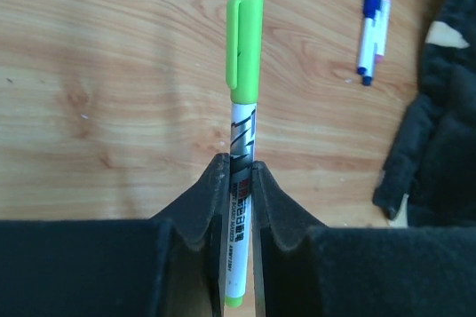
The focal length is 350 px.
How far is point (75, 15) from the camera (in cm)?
19.1
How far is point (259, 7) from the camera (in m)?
0.121
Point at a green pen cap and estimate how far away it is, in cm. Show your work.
Pixel: (246, 4)
Edges: (227, 47), (260, 48)
Size in pixels = sqrt((260 - 227)**2 + (48 - 47)**2) = 33 px
Physical size ~ 1.2 cm
Distance from the camera = focal length * physical size / size in pixels = 350 * 1.2 / 33 = 12.7 cm
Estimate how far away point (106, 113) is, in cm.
19.4
